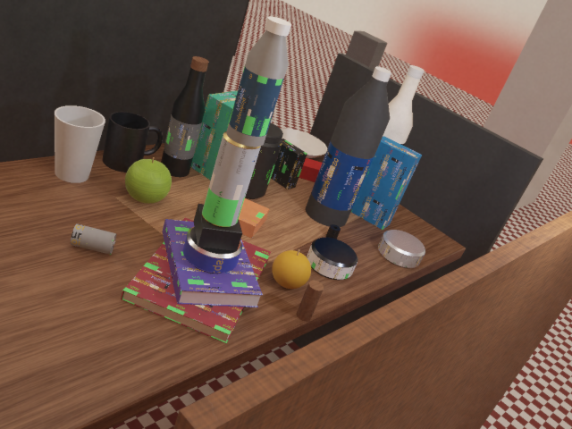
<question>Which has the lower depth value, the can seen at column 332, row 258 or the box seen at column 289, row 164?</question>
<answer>The can is the nearer one.</answer>
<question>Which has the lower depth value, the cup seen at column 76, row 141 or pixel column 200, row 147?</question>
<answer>The cup seen at column 76, row 141 is the nearer one.</answer>
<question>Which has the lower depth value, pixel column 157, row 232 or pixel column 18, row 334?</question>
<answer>Pixel column 18, row 334 is the nearer one.</answer>
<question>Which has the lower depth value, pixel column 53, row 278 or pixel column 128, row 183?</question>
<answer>Pixel column 53, row 278 is the nearer one.</answer>
